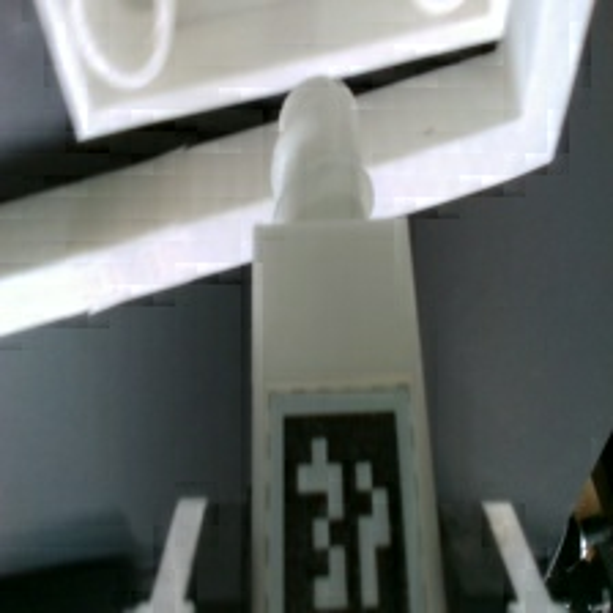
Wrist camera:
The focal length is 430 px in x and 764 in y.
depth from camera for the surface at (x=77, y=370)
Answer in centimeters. around 27.4 cm
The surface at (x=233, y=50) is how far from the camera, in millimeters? around 172 mm
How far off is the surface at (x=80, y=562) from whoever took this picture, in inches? around 15.2 in
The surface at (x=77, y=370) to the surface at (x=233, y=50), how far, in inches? around 6.9 in
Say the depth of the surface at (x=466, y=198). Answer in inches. around 9.7 in
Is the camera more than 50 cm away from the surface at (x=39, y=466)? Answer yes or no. no
